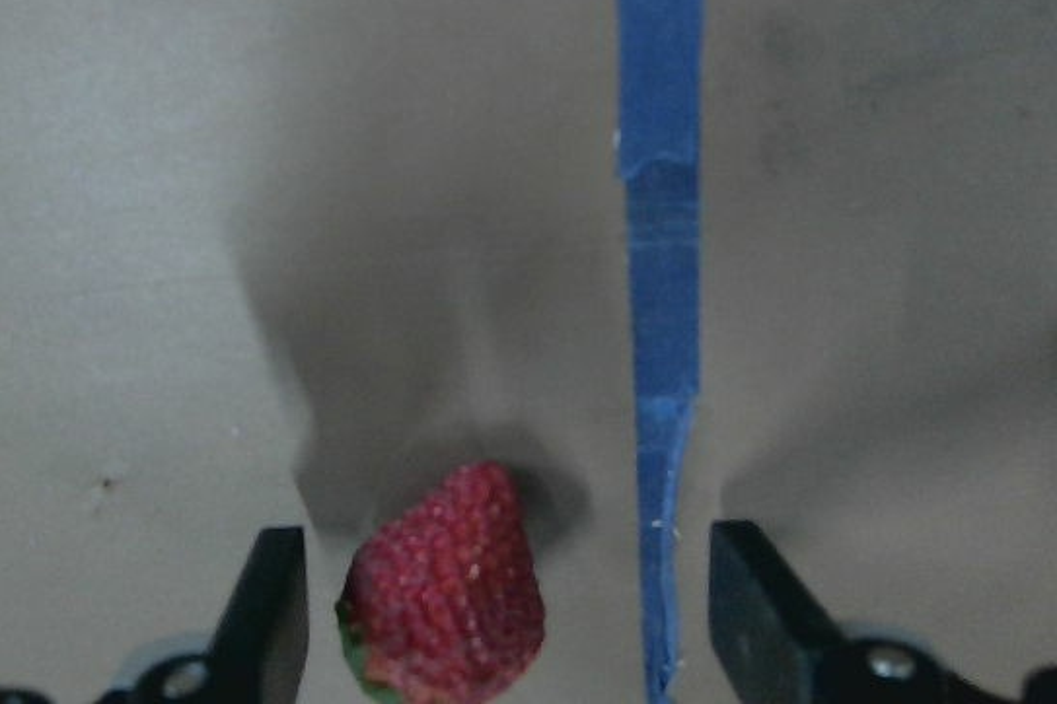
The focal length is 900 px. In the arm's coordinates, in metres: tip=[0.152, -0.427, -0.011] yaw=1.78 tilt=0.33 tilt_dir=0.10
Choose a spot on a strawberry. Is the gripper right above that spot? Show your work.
Strawberry: at (440, 605)
Spot straight below the gripper: (505, 565)
Offset right in the picture ≈ -0.011 m
Offset up in the picture ≈ 0.018 m, ignoring height (the point only appears below the landing spot because of the viewpoint)
Picture right, in the arm's axes = (cos(yaw), sin(yaw)) = (cos(1.78), sin(1.78)) = (-0.208, 0.978)
Picture up, in the arm's axes = (-sin(yaw), cos(yaw)) = (-0.978, -0.208)
Move = offset right * picture right + offset up * picture up = -0.011 * (-0.208, 0.978) + 0.018 * (-0.978, -0.208) = (-0.015, -0.015) m
Target = tip + move = (0.152, -0.427) + (-0.015, -0.015) = (0.137, -0.442) m
Distance to move = sqrt((-0.015)^2 + (-0.015)^2) = 0.021 m
Lined up (within 0.02 m)? 0.021 >= 0.02, so no
